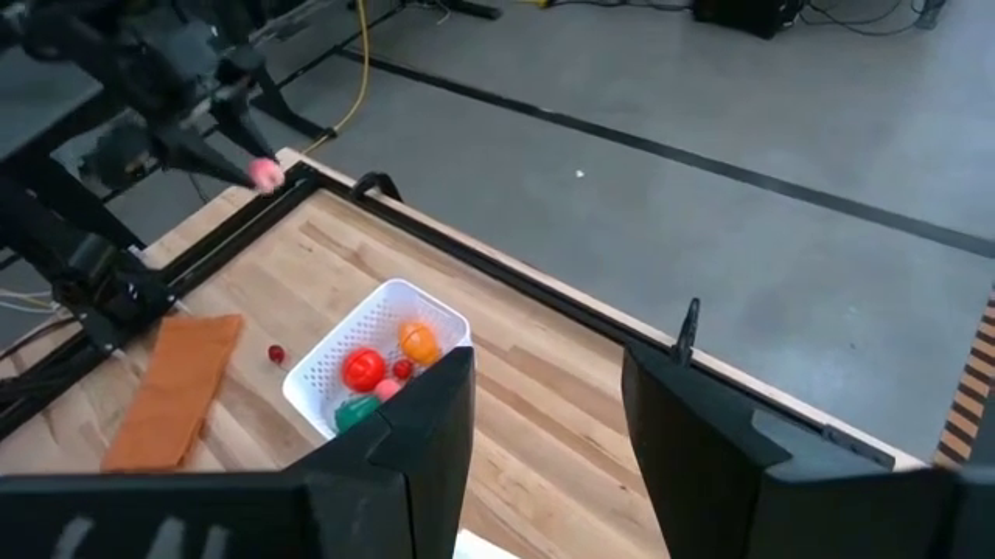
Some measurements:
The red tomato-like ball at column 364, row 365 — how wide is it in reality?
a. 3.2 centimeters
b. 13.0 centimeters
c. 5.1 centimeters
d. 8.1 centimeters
c.
